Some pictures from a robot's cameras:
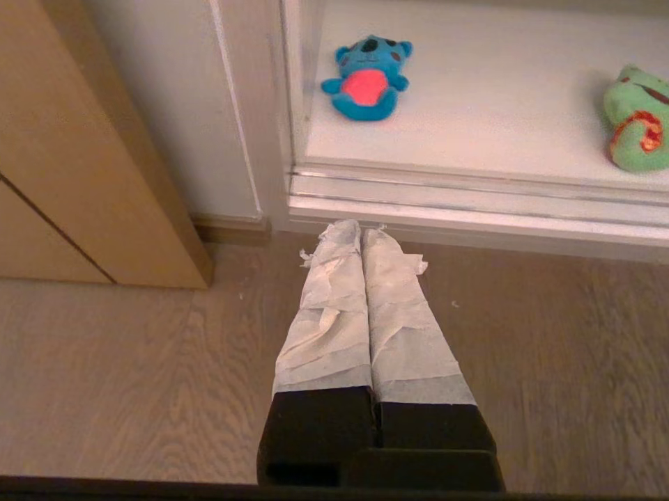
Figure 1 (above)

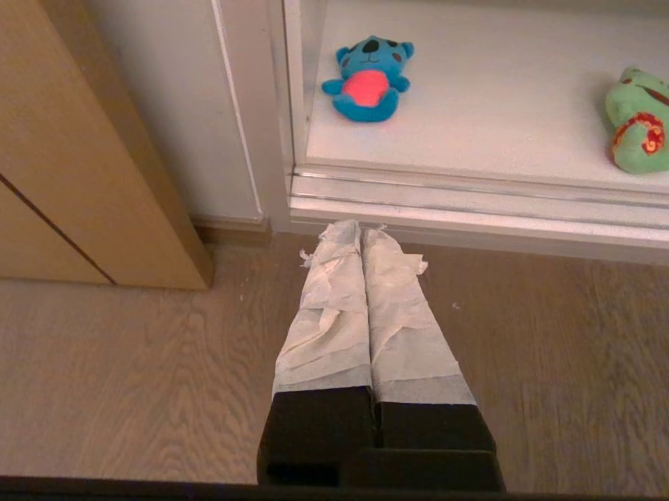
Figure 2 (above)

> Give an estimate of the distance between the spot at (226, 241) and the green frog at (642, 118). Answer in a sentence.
The green frog at (642, 118) lies at a distance from the spot at (226, 241) of about 69.6 cm.
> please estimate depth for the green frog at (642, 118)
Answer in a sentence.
From the lens, the green frog at (642, 118) is about 73.5 cm away.
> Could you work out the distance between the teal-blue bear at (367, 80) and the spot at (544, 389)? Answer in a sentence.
The spot at (544, 389) lies at a distance from the teal-blue bear at (367, 80) of about 56.0 cm.
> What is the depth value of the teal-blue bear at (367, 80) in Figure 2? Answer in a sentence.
From the lens, the teal-blue bear at (367, 80) in Figure 2 is about 75.1 cm away.
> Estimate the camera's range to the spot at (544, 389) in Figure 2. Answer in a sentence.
The distance between the lens and the spot at (544, 389) in Figure 2 is 69.3 cm.
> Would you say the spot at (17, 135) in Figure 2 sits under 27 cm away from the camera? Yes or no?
no
